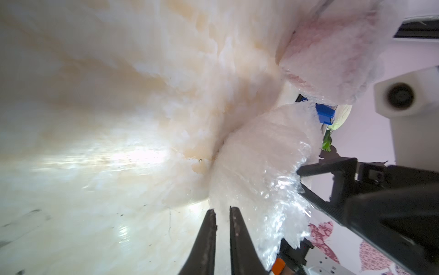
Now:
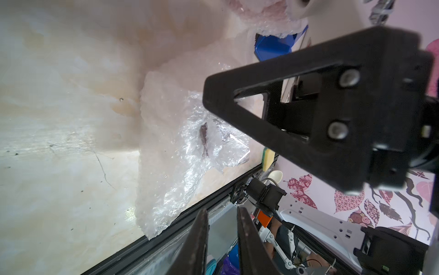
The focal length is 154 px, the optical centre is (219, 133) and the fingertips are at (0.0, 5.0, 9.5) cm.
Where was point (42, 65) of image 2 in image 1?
[162, 140]
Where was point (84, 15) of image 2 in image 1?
[197, 99]
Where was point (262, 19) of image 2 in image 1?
[320, 93]
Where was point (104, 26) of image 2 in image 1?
[206, 105]
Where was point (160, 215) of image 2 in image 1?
out of view
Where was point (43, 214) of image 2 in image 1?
[117, 269]
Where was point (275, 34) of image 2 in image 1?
[327, 104]
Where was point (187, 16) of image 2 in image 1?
[258, 89]
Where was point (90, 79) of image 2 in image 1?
[186, 146]
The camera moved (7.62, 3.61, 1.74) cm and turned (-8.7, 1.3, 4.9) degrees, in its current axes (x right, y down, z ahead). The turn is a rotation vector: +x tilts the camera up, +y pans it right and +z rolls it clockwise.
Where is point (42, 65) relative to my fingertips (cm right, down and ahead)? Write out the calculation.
Same point in image 1: (162, 140)
Lens distortion: small
Corrected for the turn = (162, 140) rotated by (8.7, -1.3, -4.9) degrees = (158, 122)
Parallax in x = 158 - 42 = 116 px
Pixels from centre = 158 - 219 = -61 px
Depth = (focal length × move right - pixels from centre × move ahead) / parallax = (154 × 7.62 - (-61) × 1.74) / 116 = (1173.48 - (-106.14)) / 116 = 1279.62 / 116 = 11.0 cm
Right of the camera ≈ -12.7 cm
Down from the camera ≈ -4.6 cm
Offset = (right, down, depth) - fingertips = (-12.7, -4.6, 11.0) - (0.0, 5.0, 9.5) = (-12.7, -9.6, 1.5) cm
Between the fingers? no
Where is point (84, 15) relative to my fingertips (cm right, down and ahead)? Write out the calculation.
Same point in image 1: (197, 99)
Lens distortion: small
Corrected for the turn = (197, 99) rotated by (8.7, -1.3, -4.9) degrees = (188, 76)
Parallax in x = 188 - 84 = 104 px
Pixels from centre = 188 - 219 = -31 px
Depth = (focal length × move right - pixels from centre × move ahead) / parallax = (154 × 7.62 - (-31) × 1.74) / 104 = (1173.48 - (-53.94)) / 104 = 1227.42 / 104 = 11.8 cm
Right of the camera ≈ -10.5 cm
Down from the camera ≈ -8.6 cm
Offset = (right, down, depth) - fingertips = (-10.5, -8.6, 11.8) - (0.0, 5.0, 9.5) = (-10.5, -13.6, 2.3) cm
Between the fingers? no
